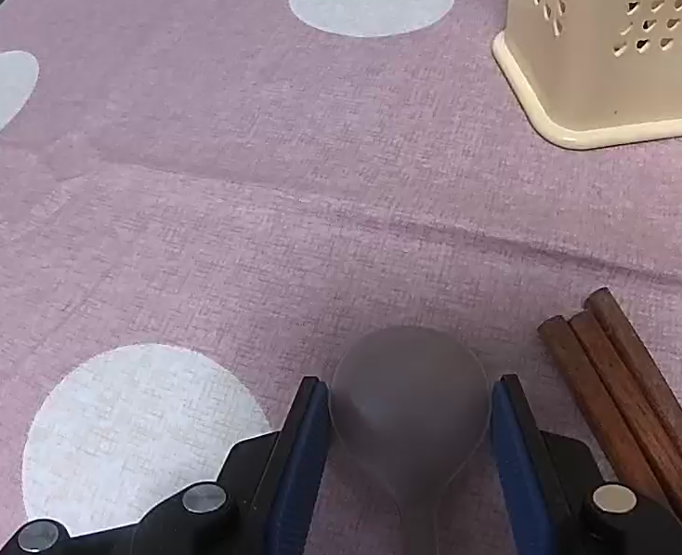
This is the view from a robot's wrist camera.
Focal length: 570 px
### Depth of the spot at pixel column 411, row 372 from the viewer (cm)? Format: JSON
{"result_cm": 12.3}

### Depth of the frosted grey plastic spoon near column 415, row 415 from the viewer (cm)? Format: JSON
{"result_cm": 11.8}

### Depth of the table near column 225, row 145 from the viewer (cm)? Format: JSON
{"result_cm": 17.7}

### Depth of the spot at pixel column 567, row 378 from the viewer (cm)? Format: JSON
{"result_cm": 12.5}

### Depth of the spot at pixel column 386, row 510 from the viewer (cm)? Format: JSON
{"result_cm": 11.7}

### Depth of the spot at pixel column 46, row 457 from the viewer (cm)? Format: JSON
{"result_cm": 13.0}

